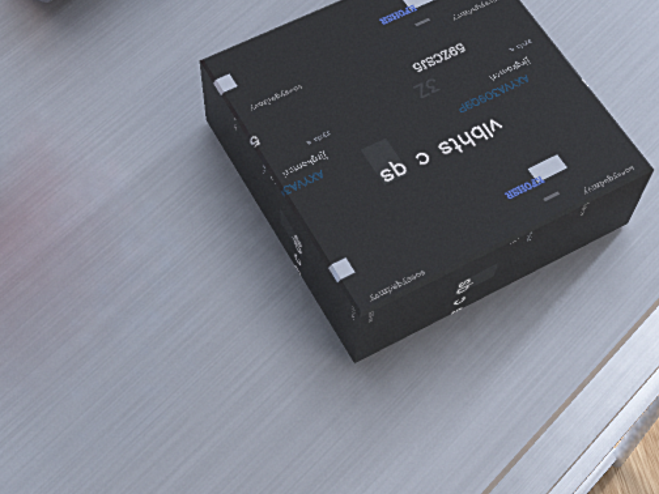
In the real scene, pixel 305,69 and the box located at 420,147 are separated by 3 centimeters, point to point.
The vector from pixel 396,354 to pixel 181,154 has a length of 7 centimeters.
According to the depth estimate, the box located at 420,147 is 28 centimeters from the camera.
